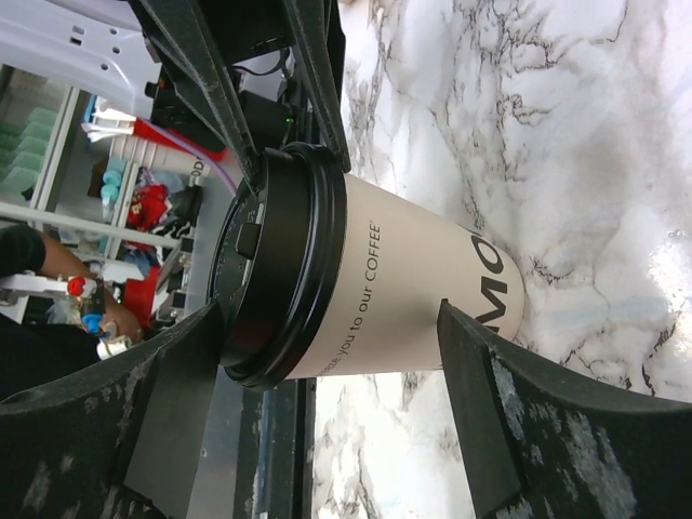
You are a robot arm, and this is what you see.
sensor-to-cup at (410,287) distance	6 inches.
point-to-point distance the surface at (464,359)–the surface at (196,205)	33 inches.
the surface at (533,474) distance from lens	3 inches.
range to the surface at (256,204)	6 inches.
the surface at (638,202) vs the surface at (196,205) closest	The surface at (638,202).
